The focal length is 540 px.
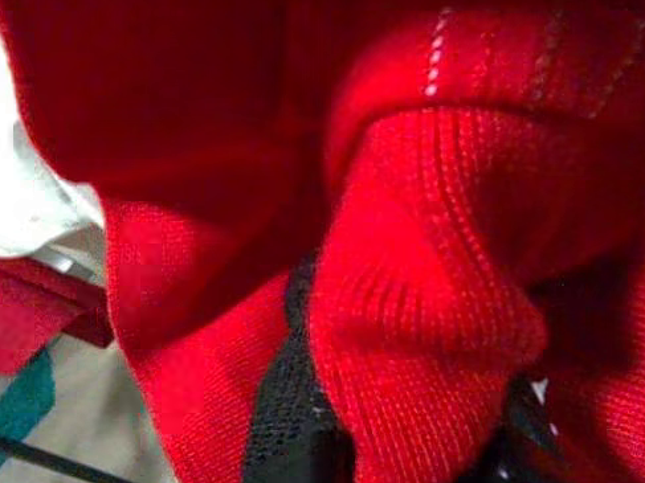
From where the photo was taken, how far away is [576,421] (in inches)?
3.15

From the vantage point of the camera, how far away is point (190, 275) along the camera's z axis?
0.325 ft

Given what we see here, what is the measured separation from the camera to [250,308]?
0.104 meters

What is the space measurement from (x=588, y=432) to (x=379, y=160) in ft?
0.183

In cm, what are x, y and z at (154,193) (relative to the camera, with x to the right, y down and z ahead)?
(-2.7, -0.8, 8.7)

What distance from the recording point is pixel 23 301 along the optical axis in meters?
0.506

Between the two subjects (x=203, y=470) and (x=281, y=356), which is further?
(x=203, y=470)

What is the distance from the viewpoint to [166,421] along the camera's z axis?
0.103m

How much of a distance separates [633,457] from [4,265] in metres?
0.544

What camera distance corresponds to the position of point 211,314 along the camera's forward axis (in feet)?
0.346

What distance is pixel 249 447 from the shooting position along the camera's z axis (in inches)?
2.38

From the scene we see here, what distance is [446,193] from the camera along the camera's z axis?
51 millimetres

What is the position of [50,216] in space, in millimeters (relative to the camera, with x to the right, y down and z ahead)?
(-191, -17, 376)

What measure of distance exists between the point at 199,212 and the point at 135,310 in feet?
0.082

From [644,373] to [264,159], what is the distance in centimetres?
6.4

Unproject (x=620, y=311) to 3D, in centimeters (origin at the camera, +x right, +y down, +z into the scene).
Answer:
(3.9, 0.9, 6.9)

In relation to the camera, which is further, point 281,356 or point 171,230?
point 171,230

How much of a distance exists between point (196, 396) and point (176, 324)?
0.014 m

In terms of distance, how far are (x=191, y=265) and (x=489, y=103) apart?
64mm

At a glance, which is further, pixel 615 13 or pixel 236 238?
pixel 236 238

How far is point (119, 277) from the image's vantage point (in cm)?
9.7
